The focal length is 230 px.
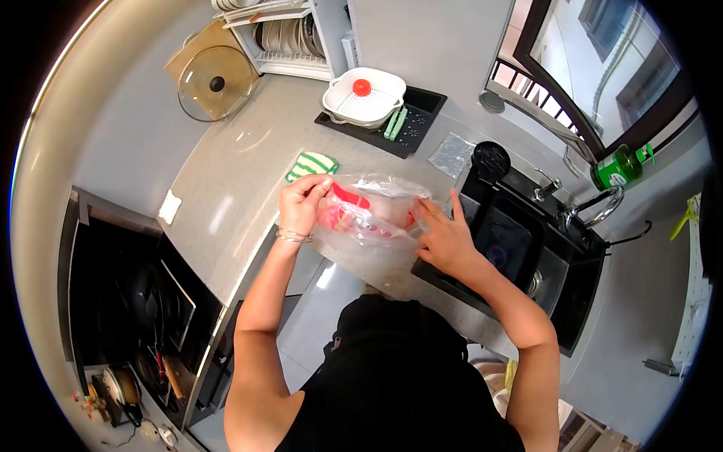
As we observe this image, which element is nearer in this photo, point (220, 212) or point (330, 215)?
point (330, 215)

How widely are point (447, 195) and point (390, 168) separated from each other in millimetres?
181

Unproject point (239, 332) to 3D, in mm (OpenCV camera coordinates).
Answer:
(-208, 177, 318)

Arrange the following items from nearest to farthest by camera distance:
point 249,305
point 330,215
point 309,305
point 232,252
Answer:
point 249,305 < point 330,215 < point 232,252 < point 309,305

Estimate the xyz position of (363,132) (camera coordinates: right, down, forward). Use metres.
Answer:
(-0.001, -0.291, 0.680)

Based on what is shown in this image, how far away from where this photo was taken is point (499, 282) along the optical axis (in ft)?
0.996

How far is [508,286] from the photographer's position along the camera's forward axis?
30.0 cm

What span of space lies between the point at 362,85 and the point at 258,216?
54.1 centimetres

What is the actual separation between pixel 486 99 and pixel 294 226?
0.630 metres

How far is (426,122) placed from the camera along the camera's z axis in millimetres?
674

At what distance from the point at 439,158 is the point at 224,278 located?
0.759 m

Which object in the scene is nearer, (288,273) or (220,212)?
(288,273)

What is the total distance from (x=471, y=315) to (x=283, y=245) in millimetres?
500

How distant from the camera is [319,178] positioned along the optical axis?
0.347 metres

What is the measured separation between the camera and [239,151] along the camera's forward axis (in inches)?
28.59

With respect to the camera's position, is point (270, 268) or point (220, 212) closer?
point (270, 268)

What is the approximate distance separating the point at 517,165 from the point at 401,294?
1.761 feet

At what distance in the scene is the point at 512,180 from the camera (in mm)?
613

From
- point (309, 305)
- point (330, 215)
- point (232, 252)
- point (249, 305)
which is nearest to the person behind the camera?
point (249, 305)

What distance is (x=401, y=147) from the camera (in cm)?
66.4

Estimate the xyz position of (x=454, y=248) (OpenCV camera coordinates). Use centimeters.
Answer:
(14.4, 3.6, 34.9)

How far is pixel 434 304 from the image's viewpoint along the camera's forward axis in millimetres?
562

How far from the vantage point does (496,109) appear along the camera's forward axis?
0.540 m
